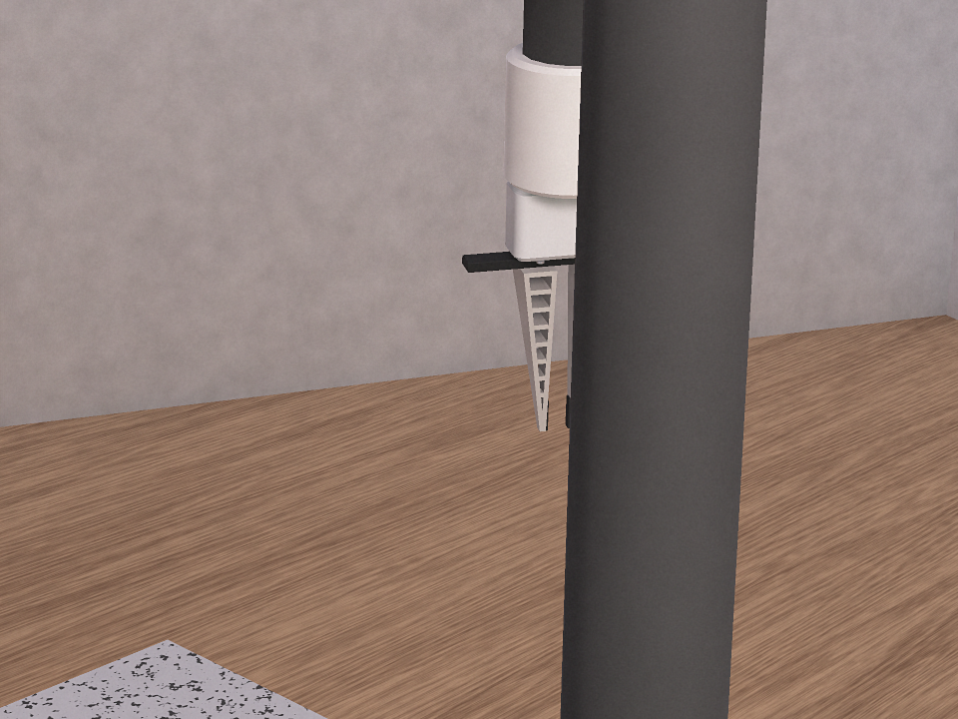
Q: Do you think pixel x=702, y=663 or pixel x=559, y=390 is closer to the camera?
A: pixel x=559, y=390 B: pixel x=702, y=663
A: B
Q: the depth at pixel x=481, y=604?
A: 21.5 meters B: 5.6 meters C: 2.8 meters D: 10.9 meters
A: C
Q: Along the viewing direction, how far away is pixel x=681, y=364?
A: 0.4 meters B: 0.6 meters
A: B
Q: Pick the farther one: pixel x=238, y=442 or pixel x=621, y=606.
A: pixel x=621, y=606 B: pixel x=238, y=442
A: B
